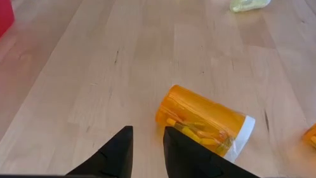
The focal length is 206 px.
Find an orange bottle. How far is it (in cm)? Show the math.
Position in the image: (201, 122)
Edges: (161, 103), (247, 142)
Span in the image = √((247 - 161)² + (142 - 103)²) = 94 px
Actual span ≈ 6.9 cm
Depth = focal length · actual span / span in the image = 206 · 6.9 / 94 = 15.1 cm
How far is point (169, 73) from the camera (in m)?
0.222
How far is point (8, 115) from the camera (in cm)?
17.6
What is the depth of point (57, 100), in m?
0.190
